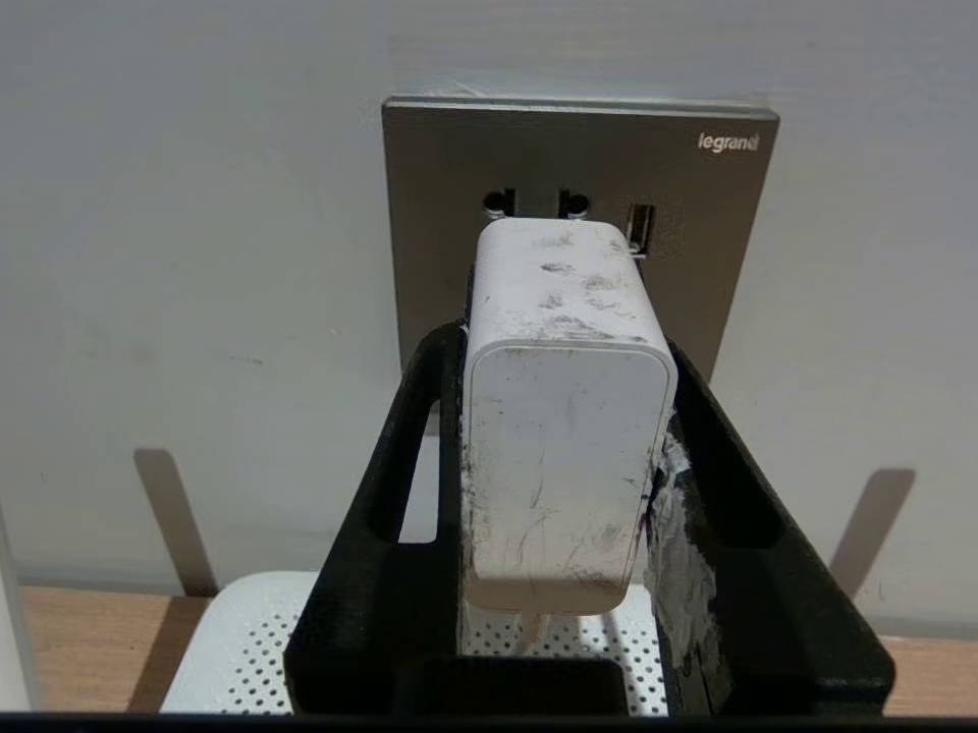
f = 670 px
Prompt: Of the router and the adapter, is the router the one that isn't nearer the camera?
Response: yes

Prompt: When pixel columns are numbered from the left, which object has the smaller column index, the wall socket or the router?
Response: the router

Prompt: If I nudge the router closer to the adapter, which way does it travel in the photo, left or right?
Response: right

